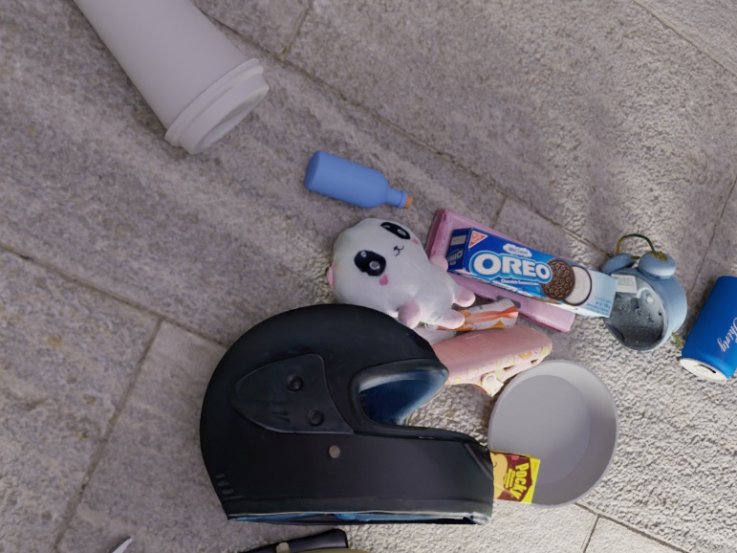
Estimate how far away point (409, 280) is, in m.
0.983
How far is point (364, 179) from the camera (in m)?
1.033
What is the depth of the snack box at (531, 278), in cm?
111.1
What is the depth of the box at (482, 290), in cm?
114.9
